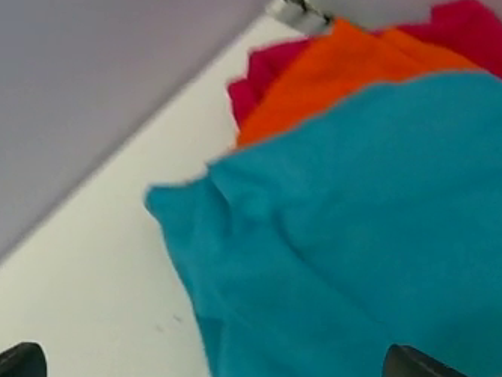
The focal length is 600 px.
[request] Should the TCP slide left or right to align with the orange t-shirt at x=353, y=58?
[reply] right
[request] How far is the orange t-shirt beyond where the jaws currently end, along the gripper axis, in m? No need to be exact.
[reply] 0.32
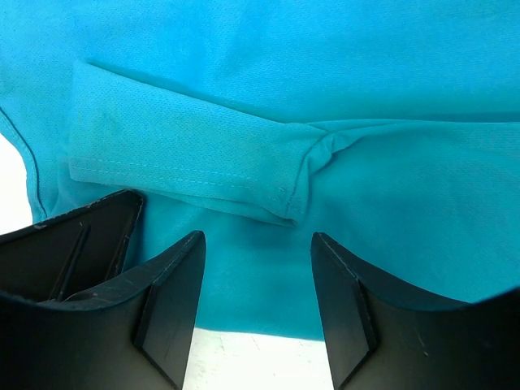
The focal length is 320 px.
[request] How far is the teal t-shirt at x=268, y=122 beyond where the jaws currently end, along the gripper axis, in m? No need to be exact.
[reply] 0.06
